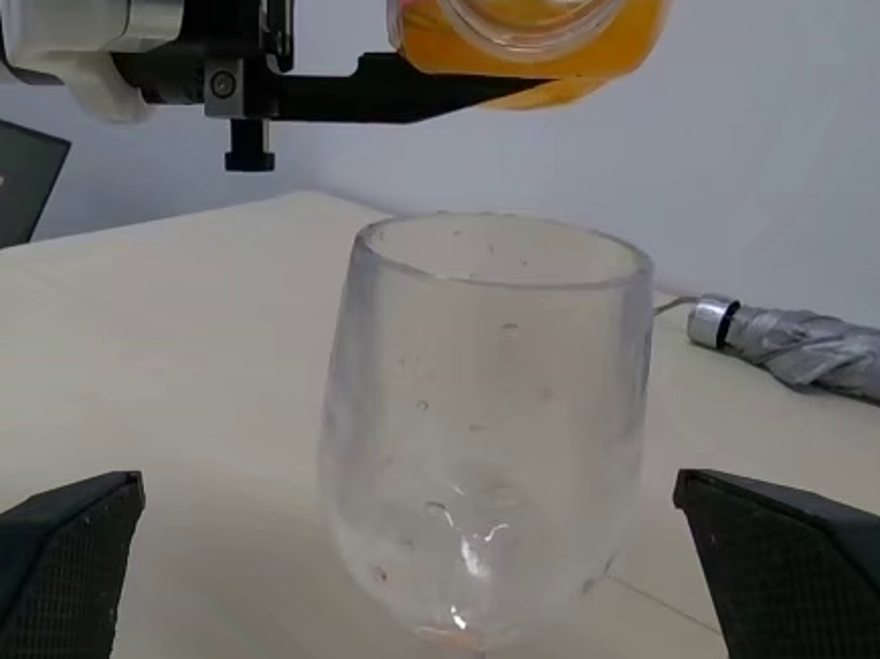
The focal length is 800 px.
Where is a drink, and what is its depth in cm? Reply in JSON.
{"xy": [526, 27], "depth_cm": 15.8}
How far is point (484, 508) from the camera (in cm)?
15.7
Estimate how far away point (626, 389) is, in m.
0.156
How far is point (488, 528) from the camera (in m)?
0.159
